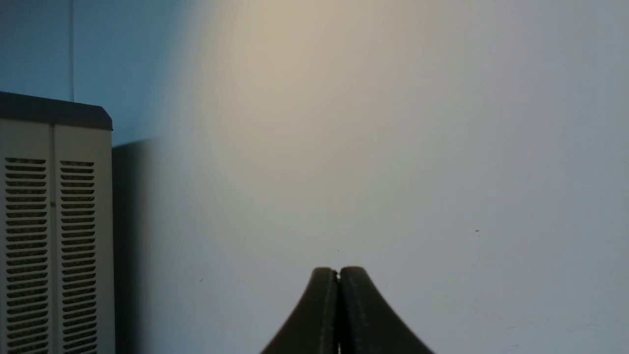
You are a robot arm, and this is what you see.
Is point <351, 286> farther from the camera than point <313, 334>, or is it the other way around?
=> point <351, 286>
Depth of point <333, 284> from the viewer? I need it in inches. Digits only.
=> 4.1
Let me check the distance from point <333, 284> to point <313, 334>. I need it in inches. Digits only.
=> 0.9
